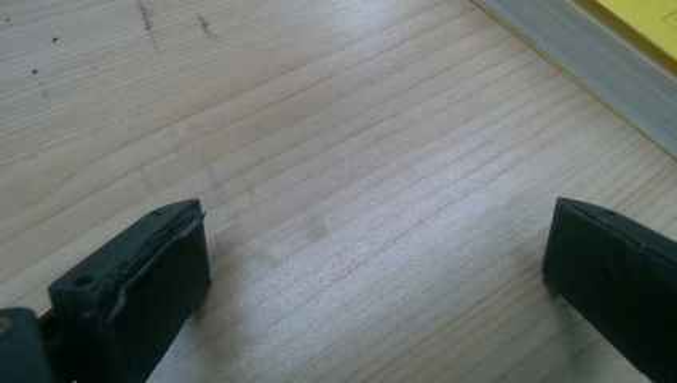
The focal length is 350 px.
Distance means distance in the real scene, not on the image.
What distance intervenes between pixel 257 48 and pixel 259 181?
0.060m

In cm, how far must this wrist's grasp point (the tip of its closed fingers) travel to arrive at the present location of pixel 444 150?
3.3

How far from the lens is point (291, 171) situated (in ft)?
0.370

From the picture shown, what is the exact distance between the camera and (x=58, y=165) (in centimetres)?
11.4

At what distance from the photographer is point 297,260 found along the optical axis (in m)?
0.100

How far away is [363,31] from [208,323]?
12.0 cm

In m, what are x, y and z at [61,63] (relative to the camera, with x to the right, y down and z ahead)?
(-0.109, -0.050, 0.134)

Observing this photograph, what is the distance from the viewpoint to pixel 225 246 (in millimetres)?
102

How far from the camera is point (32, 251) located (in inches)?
4.01

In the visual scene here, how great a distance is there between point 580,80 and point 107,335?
0.161 m

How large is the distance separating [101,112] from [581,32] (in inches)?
6.81

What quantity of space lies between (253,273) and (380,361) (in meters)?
0.042

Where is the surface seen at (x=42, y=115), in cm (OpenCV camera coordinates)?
(-10.6, -2.7, 12.3)

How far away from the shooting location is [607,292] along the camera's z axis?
0.069 meters

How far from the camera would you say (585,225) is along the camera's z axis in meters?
0.073

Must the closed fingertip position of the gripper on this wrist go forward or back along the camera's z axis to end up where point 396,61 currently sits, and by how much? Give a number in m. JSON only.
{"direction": "forward", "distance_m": 0.020}

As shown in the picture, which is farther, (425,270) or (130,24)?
(130,24)

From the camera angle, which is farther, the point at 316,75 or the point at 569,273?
the point at 316,75

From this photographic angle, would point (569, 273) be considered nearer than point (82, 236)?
Yes

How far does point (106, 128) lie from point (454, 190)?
0.121 metres

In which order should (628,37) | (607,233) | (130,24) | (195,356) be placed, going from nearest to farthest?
(607,233), (195,356), (628,37), (130,24)

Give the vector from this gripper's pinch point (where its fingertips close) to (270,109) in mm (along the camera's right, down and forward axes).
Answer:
(-34, -37, 10)

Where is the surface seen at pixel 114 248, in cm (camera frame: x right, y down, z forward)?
(-4.1, 1.0, 6.3)

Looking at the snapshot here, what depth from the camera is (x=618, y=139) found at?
0.118 metres

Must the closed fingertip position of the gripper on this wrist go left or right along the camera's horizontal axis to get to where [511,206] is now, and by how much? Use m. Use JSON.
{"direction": "right", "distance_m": 0.044}

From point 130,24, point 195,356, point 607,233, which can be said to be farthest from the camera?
point 130,24

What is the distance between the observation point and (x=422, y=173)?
112 mm
